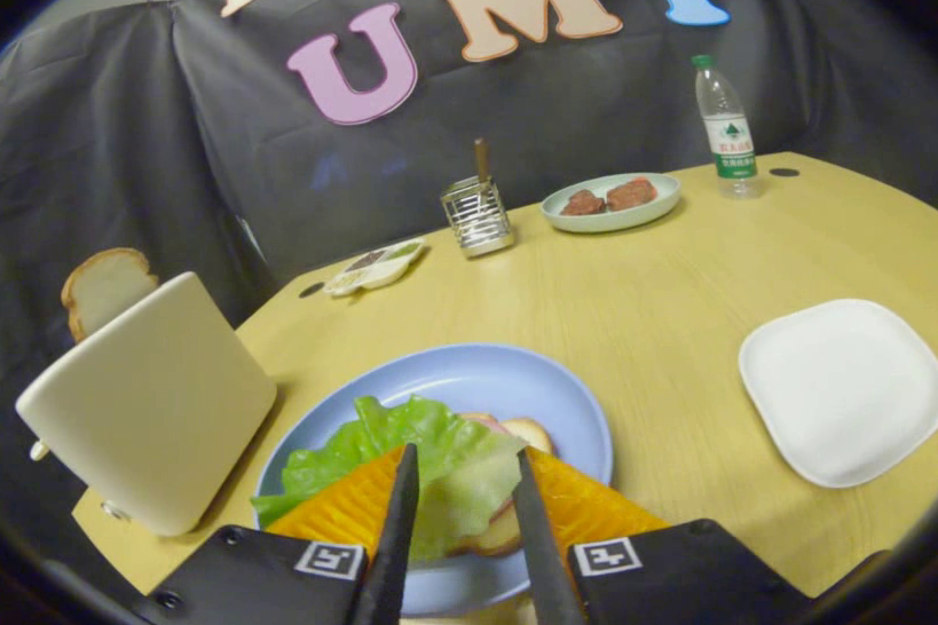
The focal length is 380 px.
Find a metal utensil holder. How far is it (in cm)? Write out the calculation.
Position in the image: (477, 215)
Edge pixels: (450, 226), (503, 207)
Apparent span = √((503 − 450)² + (226 − 207)²) = 56 px
True span ≈ 8.1 cm
Distance from the camera = focal length × true span ÷ apparent span = 380 × 8.1 ÷ 56 = 55.0 cm
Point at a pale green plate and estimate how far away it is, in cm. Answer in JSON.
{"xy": [611, 202], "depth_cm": 49.9}
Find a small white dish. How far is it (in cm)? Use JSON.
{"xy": [376, 267], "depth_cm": 61.6}
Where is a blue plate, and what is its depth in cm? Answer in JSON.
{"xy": [553, 394], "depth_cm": 21.0}
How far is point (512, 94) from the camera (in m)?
0.686
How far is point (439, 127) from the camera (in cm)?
75.0
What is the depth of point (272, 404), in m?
0.323
